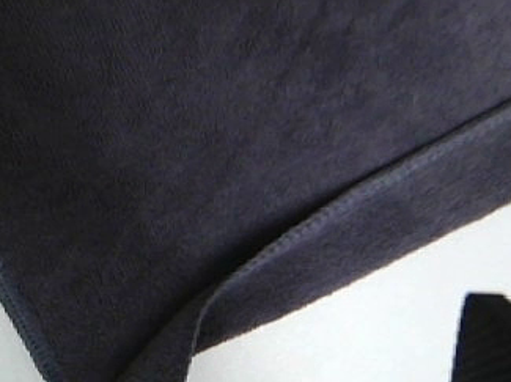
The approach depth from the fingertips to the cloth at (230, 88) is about 12.5 centimeters.
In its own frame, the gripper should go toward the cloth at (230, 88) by 0.8 centimeters to the right and 0.6 centimeters up.
